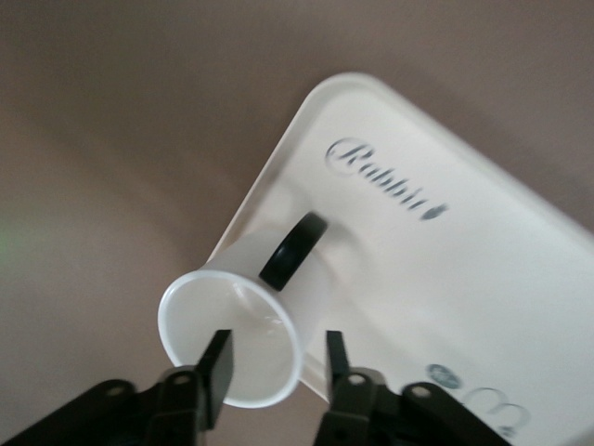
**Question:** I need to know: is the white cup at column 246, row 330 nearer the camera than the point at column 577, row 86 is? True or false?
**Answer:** False

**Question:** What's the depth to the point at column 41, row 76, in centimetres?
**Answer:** 29.9 centimetres

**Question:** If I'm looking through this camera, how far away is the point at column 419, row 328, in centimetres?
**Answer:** 26.3 centimetres

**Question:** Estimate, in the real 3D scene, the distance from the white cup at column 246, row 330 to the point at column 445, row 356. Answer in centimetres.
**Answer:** 14.9 centimetres

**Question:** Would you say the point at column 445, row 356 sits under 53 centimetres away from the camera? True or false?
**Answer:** True

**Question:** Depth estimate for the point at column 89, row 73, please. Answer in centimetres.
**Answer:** 28.4 centimetres

